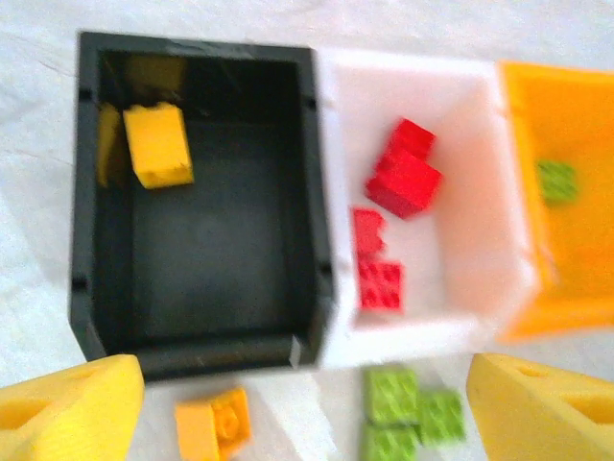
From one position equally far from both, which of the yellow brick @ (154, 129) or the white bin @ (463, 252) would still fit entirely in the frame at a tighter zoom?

The yellow brick

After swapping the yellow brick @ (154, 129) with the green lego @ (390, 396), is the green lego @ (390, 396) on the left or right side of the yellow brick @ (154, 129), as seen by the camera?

Left

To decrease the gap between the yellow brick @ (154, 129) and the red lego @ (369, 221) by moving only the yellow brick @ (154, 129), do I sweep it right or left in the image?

Right

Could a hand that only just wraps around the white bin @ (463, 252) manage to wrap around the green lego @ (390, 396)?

Yes

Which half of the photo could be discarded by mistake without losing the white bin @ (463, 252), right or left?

Left

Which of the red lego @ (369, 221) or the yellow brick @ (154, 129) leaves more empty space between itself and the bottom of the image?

The yellow brick

